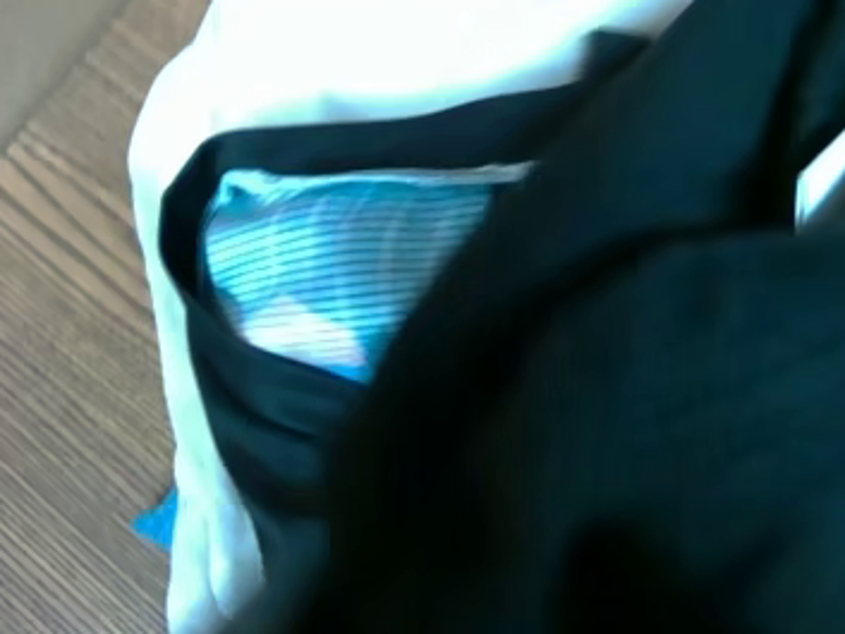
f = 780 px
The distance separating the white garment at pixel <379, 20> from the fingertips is 6.1in.
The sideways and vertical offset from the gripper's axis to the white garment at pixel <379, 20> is 1.1in to the left and 1.8in up.
